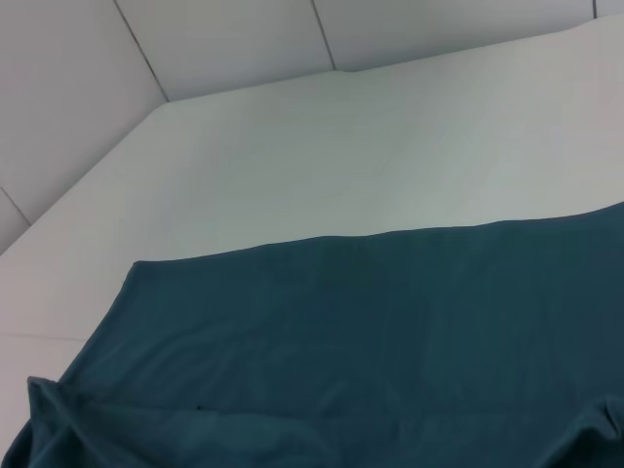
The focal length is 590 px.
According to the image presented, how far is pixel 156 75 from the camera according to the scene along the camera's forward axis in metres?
1.193

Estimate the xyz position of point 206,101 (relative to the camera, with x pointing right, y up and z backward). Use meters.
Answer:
(-0.212, 0.257, -1.131)

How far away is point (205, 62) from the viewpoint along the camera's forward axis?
1113 mm

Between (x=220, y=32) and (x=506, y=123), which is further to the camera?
(x=220, y=32)

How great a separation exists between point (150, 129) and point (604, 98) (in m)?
0.784

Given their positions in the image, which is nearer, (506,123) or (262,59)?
(506,123)

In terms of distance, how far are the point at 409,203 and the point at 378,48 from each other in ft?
1.344

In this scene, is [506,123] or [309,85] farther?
[309,85]

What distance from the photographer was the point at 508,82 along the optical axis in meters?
0.754

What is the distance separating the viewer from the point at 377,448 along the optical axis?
406 mm

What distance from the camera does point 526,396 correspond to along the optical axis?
0.397 m

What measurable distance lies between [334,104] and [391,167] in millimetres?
241

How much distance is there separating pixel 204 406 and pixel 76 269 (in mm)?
374

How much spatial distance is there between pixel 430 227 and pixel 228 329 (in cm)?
21.9

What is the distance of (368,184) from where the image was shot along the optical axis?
68.2 cm

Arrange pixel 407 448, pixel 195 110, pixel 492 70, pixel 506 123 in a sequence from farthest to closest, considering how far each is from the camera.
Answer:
pixel 195 110 > pixel 492 70 > pixel 506 123 > pixel 407 448

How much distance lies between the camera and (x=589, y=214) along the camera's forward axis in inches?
20.24

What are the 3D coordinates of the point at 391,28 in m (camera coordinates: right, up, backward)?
(0.113, 0.317, -0.907)

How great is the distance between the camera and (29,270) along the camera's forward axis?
831 millimetres

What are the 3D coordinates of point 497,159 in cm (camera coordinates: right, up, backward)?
(19.1, 8.1, -62.8)

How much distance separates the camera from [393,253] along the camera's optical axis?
22.36 inches

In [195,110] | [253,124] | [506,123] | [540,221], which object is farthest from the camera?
[195,110]

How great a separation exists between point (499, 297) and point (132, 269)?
17.55 inches
